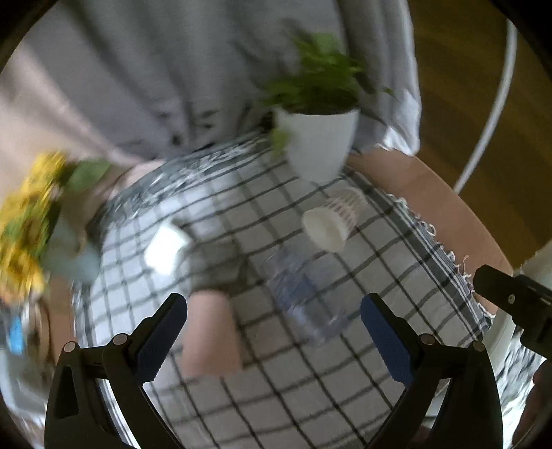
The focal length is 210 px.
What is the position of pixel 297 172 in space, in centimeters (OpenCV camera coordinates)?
(4.7, -12.2, 40.2)

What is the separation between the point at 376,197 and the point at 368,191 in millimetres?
20

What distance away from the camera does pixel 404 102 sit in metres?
0.34

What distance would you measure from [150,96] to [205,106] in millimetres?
109

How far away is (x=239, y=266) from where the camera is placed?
1.061ft

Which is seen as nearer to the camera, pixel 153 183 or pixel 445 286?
pixel 445 286

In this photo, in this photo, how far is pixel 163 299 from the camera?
305 mm

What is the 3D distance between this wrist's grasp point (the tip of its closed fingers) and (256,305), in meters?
0.17

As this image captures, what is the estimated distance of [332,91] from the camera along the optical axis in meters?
0.27

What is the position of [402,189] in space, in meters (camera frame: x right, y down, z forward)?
(0.268, -0.093, 0.376)

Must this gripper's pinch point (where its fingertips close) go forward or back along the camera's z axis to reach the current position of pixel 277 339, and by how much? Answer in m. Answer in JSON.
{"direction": "forward", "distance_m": 0.130}

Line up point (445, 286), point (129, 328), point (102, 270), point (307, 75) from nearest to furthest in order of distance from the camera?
point (307, 75) < point (445, 286) < point (129, 328) < point (102, 270)

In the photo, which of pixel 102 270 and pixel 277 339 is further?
pixel 102 270

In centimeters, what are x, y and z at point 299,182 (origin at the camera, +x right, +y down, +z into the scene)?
(5.2, -10.1, 40.3)

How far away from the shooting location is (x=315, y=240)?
325 mm

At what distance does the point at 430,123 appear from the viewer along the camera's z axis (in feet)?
1.10

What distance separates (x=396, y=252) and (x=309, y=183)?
0.20 metres

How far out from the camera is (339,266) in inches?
12.05

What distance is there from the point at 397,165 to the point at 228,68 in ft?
1.35

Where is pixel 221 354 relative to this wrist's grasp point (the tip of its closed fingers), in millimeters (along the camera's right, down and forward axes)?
(-57, 98, 73)

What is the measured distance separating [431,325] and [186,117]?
0.56m

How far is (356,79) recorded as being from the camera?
315 millimetres

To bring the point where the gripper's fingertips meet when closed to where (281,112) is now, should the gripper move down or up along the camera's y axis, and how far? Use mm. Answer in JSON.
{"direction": "up", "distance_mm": 219}

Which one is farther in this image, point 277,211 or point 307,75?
point 277,211

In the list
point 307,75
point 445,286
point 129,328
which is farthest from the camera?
point 129,328

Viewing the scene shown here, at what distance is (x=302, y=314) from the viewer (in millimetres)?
220

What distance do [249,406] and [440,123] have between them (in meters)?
0.63
